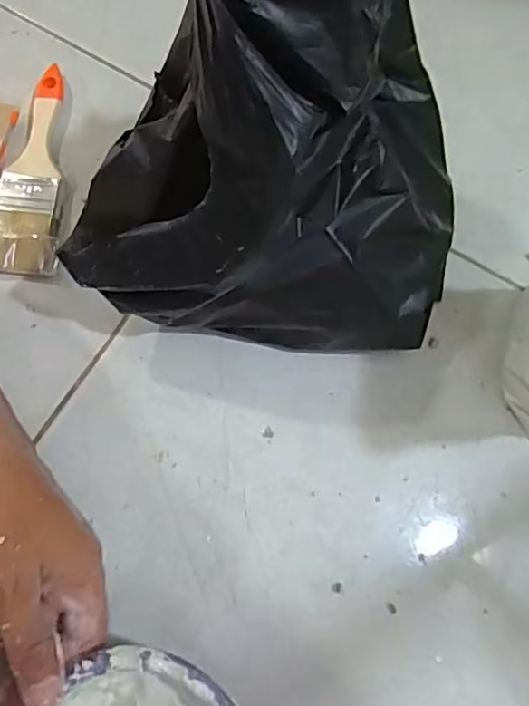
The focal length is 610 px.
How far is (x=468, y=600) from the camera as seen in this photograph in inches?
16.17

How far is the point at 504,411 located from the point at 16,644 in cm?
32.8

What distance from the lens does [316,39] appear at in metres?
0.298

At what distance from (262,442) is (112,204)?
0.184 m

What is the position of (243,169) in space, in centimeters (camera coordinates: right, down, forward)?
(-1.1, -9.5, 30.4)

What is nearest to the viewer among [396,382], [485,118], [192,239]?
[192,239]

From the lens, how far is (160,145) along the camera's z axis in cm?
32.3

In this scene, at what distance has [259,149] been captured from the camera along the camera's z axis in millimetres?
296

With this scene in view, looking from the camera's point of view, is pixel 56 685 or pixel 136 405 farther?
pixel 136 405

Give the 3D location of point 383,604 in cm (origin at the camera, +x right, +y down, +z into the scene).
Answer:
(6.9, 14.7, 40.3)

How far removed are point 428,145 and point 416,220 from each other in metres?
0.057

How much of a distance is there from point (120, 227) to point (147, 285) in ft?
0.123

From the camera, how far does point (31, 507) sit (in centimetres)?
30.2

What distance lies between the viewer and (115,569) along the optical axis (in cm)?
38.7

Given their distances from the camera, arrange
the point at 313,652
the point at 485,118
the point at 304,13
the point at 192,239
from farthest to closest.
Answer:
the point at 485,118 → the point at 313,652 → the point at 192,239 → the point at 304,13

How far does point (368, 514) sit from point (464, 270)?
193 millimetres

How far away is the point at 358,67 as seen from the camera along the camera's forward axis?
1.010ft

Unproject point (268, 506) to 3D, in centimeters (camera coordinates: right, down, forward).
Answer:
(0.1, 9.3, 40.8)

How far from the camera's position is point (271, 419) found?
0.422 meters

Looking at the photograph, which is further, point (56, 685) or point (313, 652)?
point (313, 652)

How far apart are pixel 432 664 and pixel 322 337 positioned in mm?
198

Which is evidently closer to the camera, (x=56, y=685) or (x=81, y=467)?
(x=56, y=685)

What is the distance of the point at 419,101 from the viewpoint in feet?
1.297
